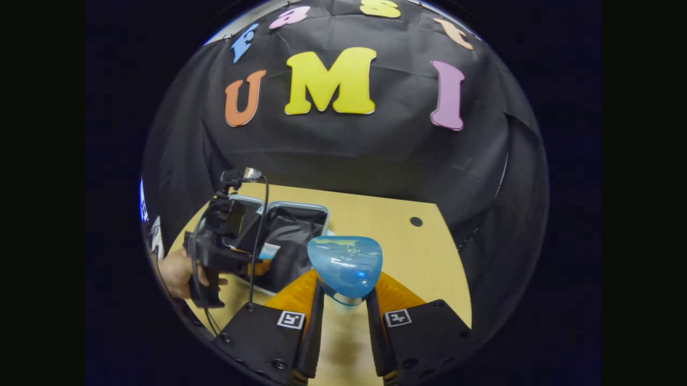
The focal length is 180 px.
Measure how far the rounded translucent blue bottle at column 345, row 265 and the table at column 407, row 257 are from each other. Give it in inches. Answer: 18.2 in.
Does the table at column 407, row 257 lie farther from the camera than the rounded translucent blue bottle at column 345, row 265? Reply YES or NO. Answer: YES.
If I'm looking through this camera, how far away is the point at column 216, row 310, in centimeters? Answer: 30.5 cm.
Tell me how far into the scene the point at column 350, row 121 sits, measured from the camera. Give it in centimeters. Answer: 60.6 cm.
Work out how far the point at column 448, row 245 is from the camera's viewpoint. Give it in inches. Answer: 20.6 in.
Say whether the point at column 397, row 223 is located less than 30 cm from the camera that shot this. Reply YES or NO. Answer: NO.
